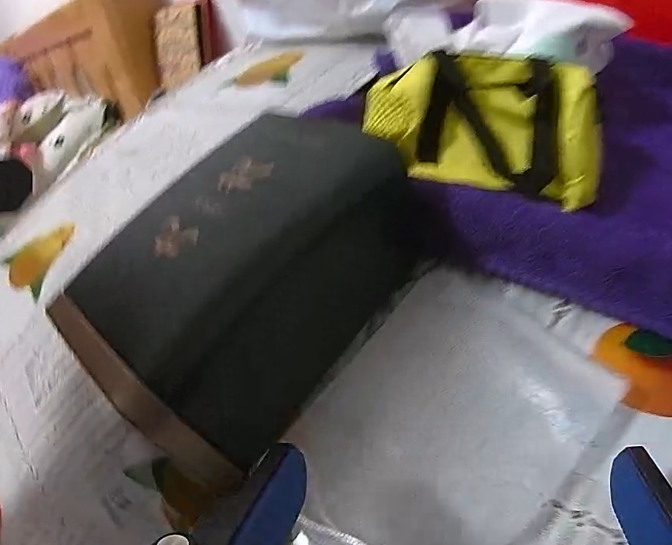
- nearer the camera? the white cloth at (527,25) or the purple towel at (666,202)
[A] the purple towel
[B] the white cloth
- [A]
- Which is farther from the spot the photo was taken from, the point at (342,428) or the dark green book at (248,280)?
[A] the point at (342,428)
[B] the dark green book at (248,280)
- [A]
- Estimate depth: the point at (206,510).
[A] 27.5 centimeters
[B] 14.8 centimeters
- [B]
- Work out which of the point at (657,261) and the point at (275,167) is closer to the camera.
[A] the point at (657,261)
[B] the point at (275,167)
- [A]
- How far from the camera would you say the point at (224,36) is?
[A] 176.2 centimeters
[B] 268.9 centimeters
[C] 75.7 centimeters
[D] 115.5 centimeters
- [C]
